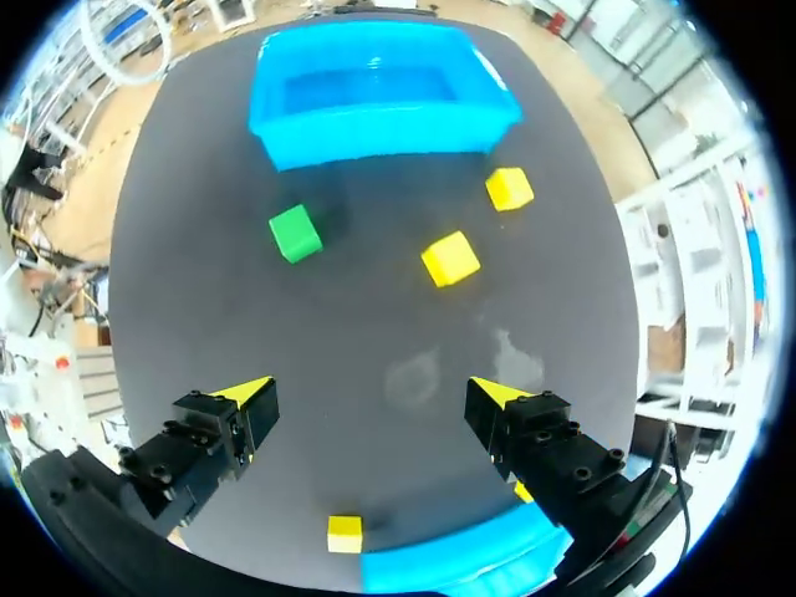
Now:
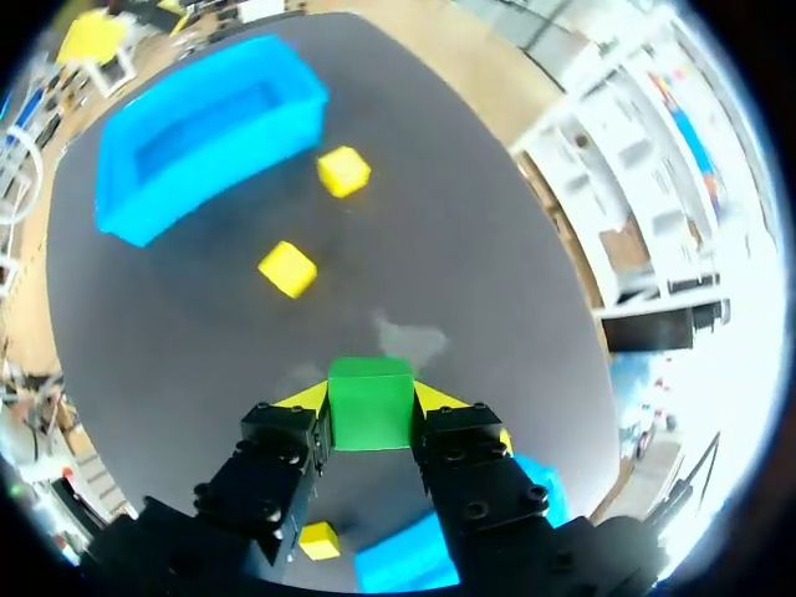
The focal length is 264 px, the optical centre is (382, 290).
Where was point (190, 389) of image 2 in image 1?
[280, 340]
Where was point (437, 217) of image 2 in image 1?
[567, 262]
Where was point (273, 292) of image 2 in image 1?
[422, 275]
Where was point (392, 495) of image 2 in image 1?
[437, 505]
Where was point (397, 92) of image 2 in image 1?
[553, 135]
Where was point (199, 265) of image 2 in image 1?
[343, 216]
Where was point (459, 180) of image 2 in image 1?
[588, 237]
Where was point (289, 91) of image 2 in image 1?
[476, 93]
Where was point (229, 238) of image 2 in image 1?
[386, 203]
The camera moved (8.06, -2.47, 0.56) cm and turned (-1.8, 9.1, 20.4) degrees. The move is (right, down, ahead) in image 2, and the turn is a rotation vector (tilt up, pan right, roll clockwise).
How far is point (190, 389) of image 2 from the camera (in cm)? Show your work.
In image 1: (280, 340)
Lens distortion: too large to triangulate
Depth by eye ≈ 18.0 cm
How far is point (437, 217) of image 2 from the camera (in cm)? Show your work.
In image 1: (567, 262)
Lens distortion: too large to triangulate
Depth by eye ≈ 24.4 cm
